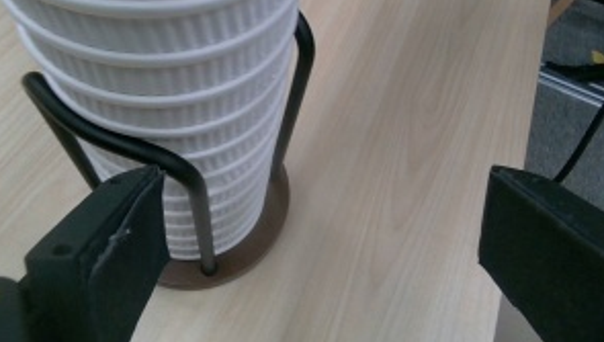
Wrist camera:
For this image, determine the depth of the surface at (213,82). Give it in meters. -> approx. 0.113 m
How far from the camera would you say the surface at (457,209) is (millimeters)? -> approx. 285 mm
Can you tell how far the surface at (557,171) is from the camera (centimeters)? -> approx. 114.8 cm
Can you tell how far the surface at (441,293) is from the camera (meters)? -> approx. 0.257 m
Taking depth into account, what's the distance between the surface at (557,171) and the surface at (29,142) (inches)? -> approx. 47.4 in
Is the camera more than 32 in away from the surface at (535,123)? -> yes
